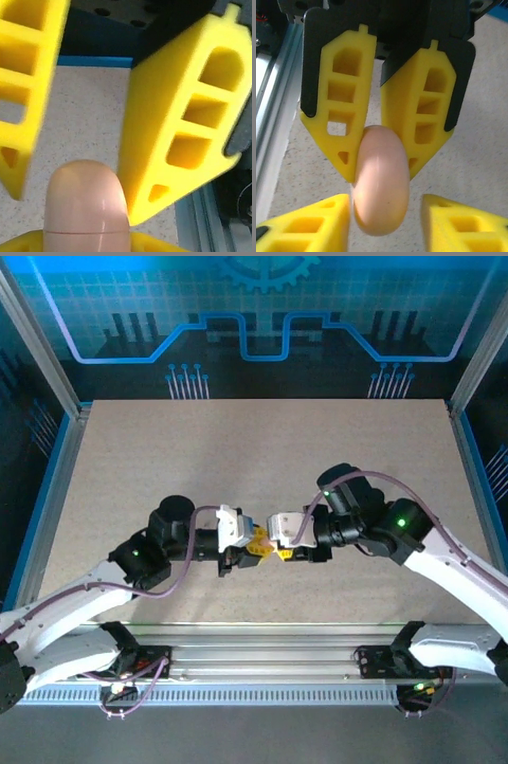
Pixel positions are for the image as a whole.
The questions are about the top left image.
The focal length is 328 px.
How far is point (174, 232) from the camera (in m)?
0.367
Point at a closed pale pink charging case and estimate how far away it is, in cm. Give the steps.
Position in the image: (84, 241)
Endpoints: (43, 246), (130, 246)
Apparent span = 130 − 43 = 87 px
True span ≈ 1.8 cm
Depth = focal length × true span / apparent span = 328 × 1.8 / 87 = 6.8 cm
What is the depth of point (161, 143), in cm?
8.7
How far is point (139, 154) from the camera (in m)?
0.097
